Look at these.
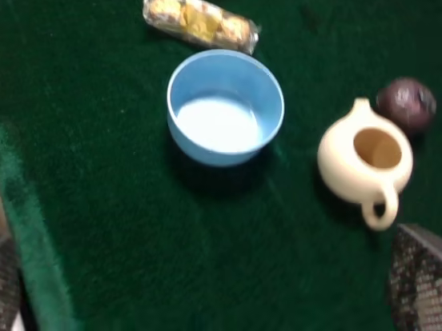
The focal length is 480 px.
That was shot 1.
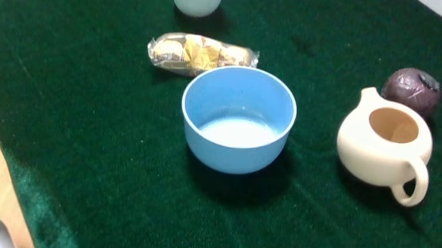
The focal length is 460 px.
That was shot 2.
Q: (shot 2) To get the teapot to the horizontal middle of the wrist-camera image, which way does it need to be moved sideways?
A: Left.
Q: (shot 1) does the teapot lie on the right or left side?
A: Right.
